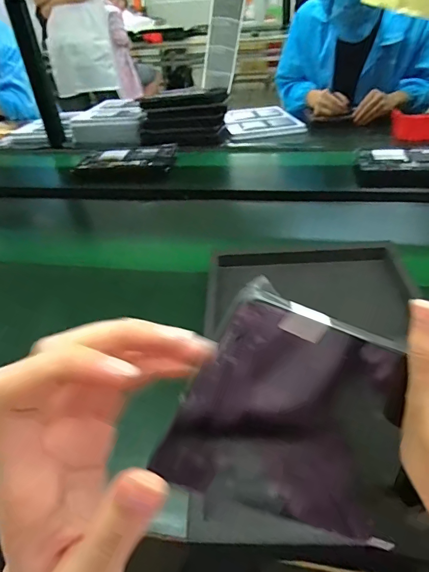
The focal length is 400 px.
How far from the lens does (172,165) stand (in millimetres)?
1181

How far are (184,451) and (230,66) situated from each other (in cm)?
120.6

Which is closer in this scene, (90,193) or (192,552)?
(192,552)

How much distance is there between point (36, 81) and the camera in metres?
1.291

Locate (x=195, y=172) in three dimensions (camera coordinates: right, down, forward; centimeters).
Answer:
(-5.7, -34.8, 123.5)

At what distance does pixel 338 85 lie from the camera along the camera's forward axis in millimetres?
1468

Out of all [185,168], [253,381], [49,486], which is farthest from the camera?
[185,168]

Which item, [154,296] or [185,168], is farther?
[185,168]

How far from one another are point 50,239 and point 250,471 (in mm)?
1163

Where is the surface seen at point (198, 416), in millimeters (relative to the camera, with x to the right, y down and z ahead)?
(-20, 164, 510)

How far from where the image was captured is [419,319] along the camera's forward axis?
0.647ft

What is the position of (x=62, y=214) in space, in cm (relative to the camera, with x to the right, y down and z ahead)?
(-52.5, -24.6, 140.1)

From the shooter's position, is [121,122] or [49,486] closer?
[49,486]

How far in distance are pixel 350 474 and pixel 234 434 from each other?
0.555ft

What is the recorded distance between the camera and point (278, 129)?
139.4 cm

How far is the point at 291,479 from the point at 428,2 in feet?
1.899

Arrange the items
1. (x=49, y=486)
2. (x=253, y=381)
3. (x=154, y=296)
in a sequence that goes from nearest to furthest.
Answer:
(x=49, y=486) → (x=253, y=381) → (x=154, y=296)

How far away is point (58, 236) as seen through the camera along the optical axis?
1.437 metres

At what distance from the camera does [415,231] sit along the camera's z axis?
933 millimetres

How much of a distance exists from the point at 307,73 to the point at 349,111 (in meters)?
0.255

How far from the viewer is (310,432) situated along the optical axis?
542 millimetres

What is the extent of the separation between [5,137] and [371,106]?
1334 millimetres

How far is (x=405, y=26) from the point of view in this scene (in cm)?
132.3
